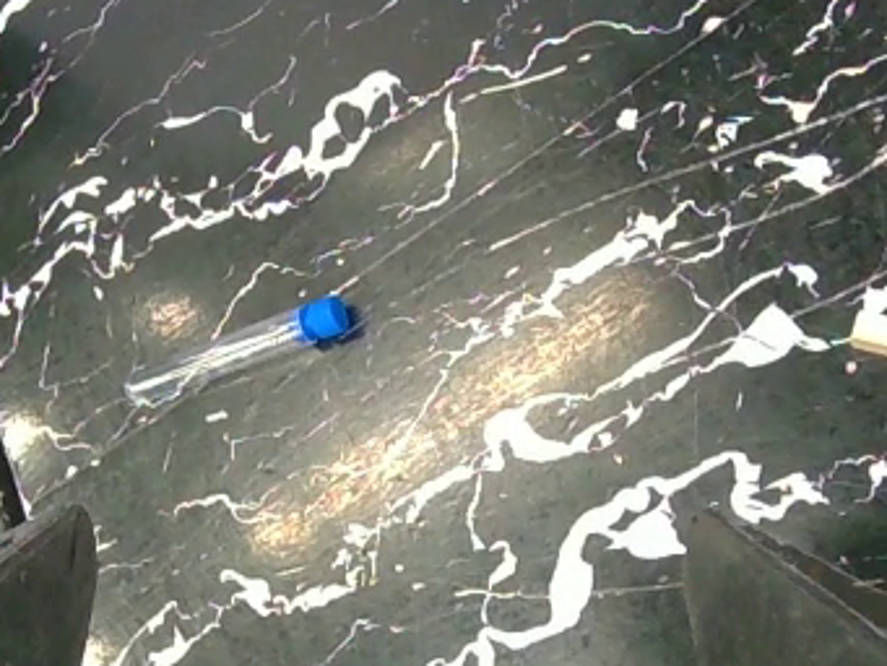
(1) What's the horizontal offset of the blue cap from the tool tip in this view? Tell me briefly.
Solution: Best guess: 0.8 inches to the left.
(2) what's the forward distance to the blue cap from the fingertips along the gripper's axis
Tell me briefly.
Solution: 5.9 inches more.
